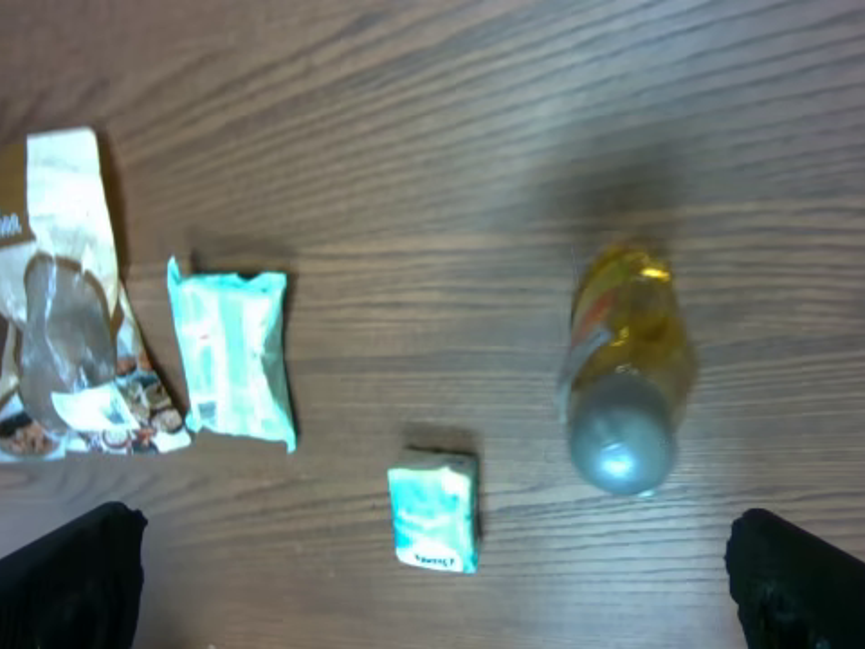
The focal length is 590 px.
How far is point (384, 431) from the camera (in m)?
0.384
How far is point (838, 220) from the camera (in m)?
0.279
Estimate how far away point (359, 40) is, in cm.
31.3
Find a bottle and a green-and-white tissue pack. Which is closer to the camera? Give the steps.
Bottle: at (629, 366), depth ≈ 18.4 cm
Green-and-white tissue pack: at (226, 305), depth ≈ 35.1 cm
Depths: 18.4 < 35.1
Closer: bottle
